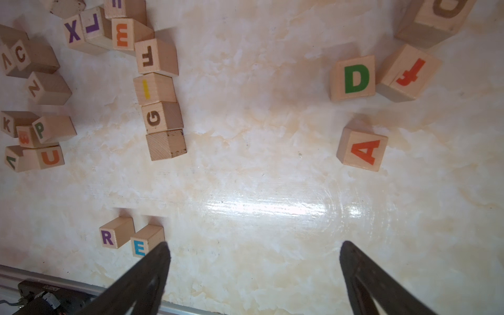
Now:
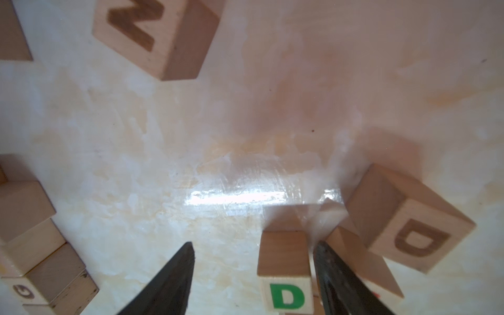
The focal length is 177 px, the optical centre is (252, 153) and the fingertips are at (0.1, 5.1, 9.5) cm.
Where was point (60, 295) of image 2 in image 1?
[171, 132]
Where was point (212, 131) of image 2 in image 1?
out of view
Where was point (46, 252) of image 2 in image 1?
[169, 98]
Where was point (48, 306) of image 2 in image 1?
[166, 133]
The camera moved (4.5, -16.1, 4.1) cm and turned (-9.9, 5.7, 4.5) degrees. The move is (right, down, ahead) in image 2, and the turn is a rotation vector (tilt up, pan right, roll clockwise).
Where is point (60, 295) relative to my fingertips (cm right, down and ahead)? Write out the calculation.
In image 1: (171, 132)
Lens distortion: small
With the camera's turn undone = (171, 132) rotated by (9.9, -5.7, -4.5) degrees = (142, 106)
Parallax in y = 106 - 295 = -189 px
Pixels from centre = 106 - 153 = -47 px
Depth = (focal length × move down - pixels from centre × move ahead) / parallax = (177 × (-16.1) - (-47) × 4.1) / (-189) = (-2849.7 - (-192.7)) / (-189) = -2657 / (-189) = 14.1 cm
Right of the camera ≈ -15.3 cm
Down from the camera ≈ 10.6 cm
Offset = (right, down, depth) - fingertips = (-15.3, 10.6, 14.1) - (0.1, 5.1, 9.5) = (-15.4, 5.5, 4.6) cm
Between the fingers? no
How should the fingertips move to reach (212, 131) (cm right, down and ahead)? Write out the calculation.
In image 1: out of view, so can't triangulate
Depth ≈ 10.4 cm
Right of the camera = (x - centre x) × depth / focal length = (212 - 252) × 10.4 / 177 = -2.4 cm
Down from the camera = (y - centre y) × depth / focal length = (131 - 153) × 10.4 / 177 = -1.3 cm
Offset = (right, down, depth) - fingertips = (-2.4, -1.3, 10.4) - (0.1, 5.1, 9.5) = (-2.5, -6.4, 0.9) cm
Between the fingers? no
